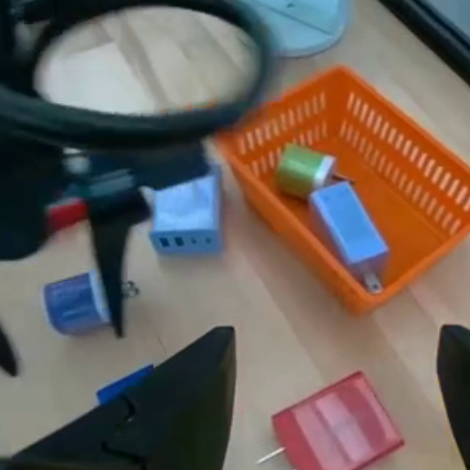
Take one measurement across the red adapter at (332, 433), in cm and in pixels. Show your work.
Physical span: about 5.6 cm
Edges: (289, 460), (381, 404)
Span in pixels = sqrt((381 - 289)^2 + (460 - 404)^2) = 108 px
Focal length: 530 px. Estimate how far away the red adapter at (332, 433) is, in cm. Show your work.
Depth = focal length * physical span / span in pixels = 530 * 5.6 / 108 = 27.5 cm
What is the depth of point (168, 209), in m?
0.338
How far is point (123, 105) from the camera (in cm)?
42.1
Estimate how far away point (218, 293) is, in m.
0.339
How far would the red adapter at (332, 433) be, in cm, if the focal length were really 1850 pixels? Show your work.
Depth = focal length * physical span / span in pixels = 1850 * 5.6 / 108 = 95.9 cm
